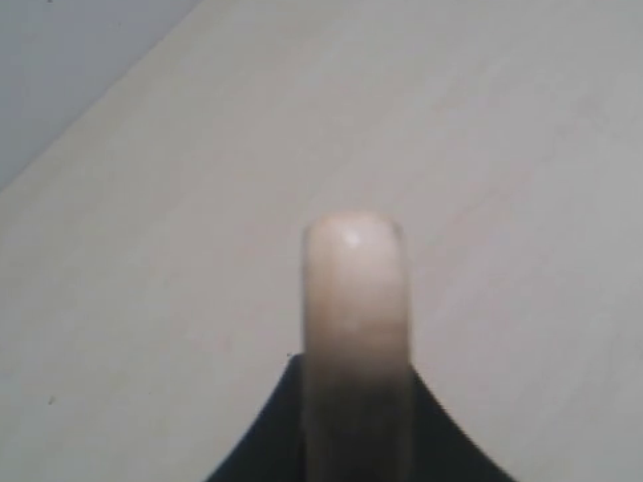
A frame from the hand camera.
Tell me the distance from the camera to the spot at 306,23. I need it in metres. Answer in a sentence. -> It's about 0.483 m away.
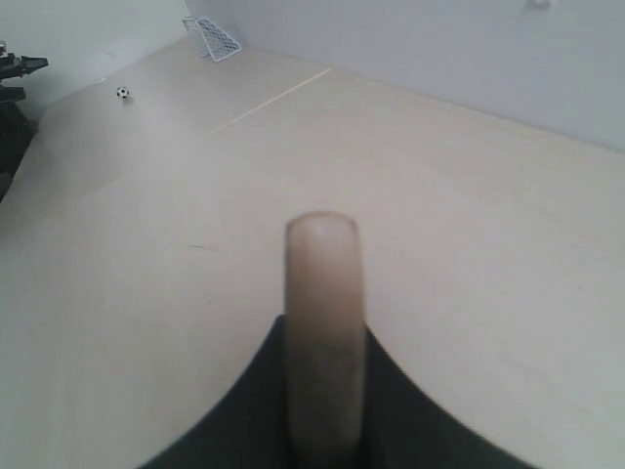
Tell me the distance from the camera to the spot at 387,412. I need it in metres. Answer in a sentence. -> It's about 0.079 m away.
